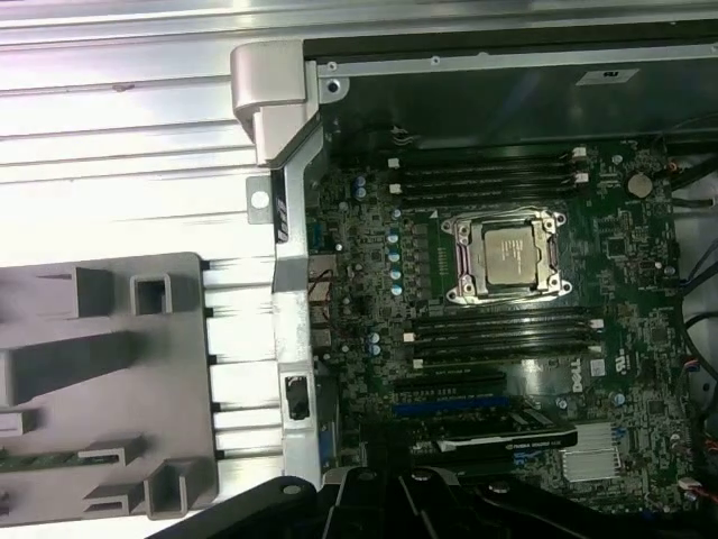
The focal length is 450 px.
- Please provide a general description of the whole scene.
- An open computer chassis with an exposed motherboard, including a processor, memory slots and an expansion card, occupies the right side of the view. To the left, a grey holder with raised compartments rests on a ridged, silvery work surface. Dark gripper parts are visible along the bottom edge.
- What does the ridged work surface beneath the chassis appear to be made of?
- The ridged work surface appears to be made of metal.
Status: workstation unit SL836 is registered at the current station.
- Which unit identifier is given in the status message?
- The unit identifier given is SL836.
- How far away from the viewer does the point at pixel (169, 393) sit? Round it. Spell it out.
- Thirty-six centimetres.
- dist the point at pixel (169, 393) to point (619, 514)? Round it. Spell it out.
- Thirty-eight centimetres.
- Work out how far the thin green strip at pixel (51, 458) is from the processor socket at pixel (507, 256). Round it. Spell it out.
- Forty centimetres.
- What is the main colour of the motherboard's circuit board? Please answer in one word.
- Green
